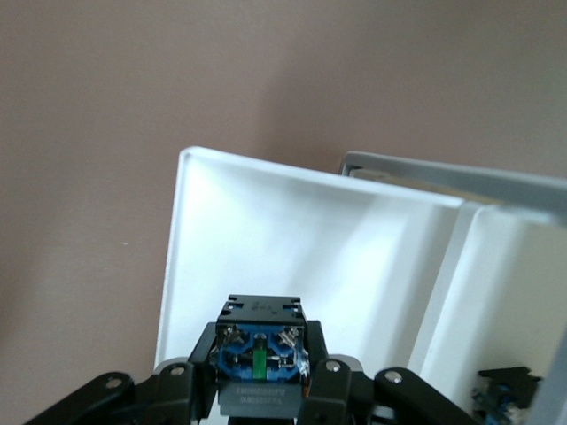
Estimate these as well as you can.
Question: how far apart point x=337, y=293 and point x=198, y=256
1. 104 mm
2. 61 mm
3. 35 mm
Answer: 1

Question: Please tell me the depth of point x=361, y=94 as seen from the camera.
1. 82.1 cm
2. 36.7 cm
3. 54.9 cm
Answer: 2

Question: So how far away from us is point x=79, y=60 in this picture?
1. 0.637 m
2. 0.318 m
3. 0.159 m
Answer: 2

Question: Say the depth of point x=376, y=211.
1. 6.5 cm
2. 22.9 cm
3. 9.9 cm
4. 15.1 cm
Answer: 2

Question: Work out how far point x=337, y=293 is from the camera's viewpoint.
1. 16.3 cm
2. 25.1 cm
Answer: 2

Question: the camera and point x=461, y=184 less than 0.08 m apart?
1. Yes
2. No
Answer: 2

